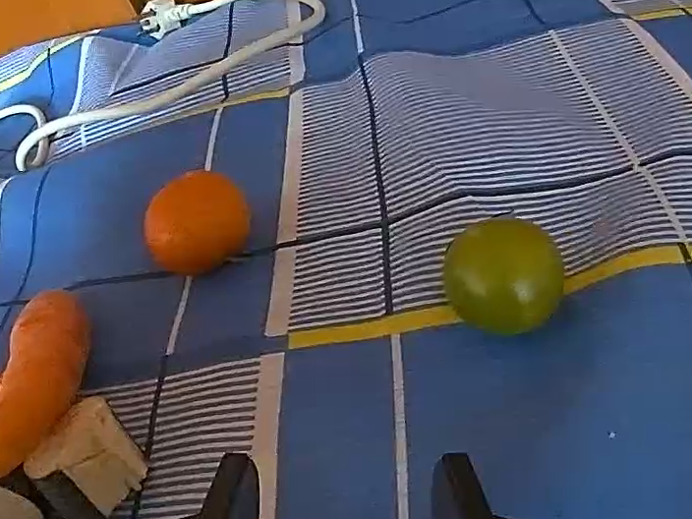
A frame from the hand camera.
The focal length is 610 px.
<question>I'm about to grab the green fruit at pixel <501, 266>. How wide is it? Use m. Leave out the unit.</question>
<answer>0.032</answer>
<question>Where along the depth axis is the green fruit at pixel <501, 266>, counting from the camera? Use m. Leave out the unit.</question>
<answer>0.153</answer>
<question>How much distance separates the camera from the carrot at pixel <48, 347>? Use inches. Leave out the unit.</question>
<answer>6.8</answer>
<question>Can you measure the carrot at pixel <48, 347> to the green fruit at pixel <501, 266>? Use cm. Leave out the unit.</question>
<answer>13.7</answer>
